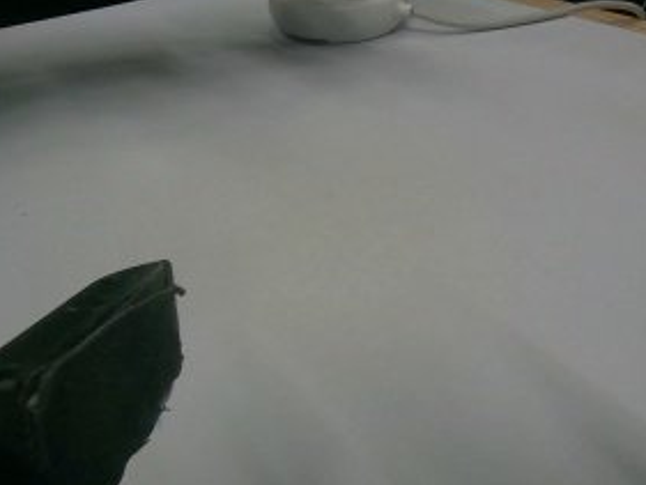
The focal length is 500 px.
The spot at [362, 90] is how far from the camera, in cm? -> 33.5 cm.
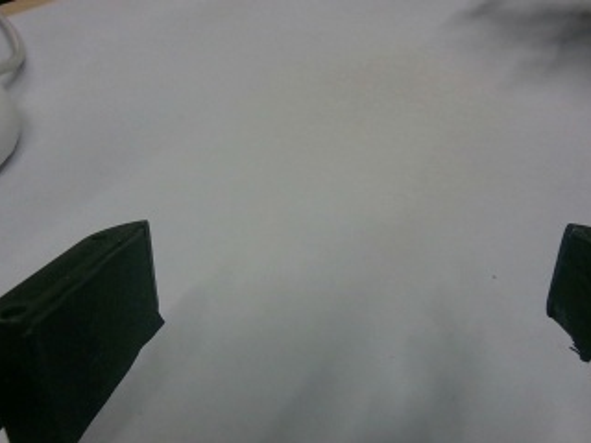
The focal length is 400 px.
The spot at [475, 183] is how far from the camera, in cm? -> 20.2 cm.
